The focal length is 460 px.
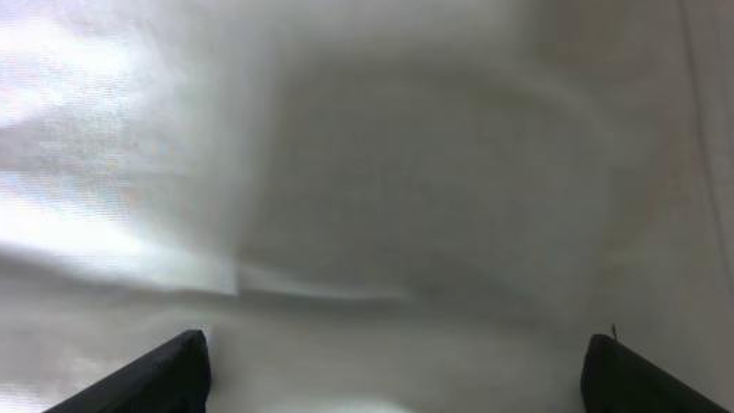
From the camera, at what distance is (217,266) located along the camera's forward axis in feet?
0.36

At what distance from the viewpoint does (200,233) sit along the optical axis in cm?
11.0

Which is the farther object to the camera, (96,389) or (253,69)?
(253,69)

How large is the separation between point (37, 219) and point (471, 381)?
111mm

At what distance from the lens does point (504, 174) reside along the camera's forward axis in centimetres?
10.2

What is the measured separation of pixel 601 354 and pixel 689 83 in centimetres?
6.3

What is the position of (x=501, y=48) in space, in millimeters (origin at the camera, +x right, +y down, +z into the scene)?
(30, -35, 99)

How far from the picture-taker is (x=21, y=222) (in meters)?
0.11

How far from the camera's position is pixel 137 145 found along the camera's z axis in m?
0.11

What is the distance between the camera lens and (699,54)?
95 mm

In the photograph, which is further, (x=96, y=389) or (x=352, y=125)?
(x=352, y=125)

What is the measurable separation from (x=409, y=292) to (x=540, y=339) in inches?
1.31

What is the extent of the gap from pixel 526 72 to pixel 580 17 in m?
0.02

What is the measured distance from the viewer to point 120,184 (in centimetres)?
11.0

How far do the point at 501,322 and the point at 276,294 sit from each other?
54mm

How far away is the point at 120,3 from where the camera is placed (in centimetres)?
10.5

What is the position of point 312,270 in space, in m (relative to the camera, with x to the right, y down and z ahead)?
(-0.013, 0.015, 0.109)

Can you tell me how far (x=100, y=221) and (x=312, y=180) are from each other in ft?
0.17

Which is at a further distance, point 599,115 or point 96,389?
point 599,115

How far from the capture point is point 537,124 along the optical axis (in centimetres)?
10.0

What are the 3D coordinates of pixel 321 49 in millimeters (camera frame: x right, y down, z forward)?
(-10, -35, 102)
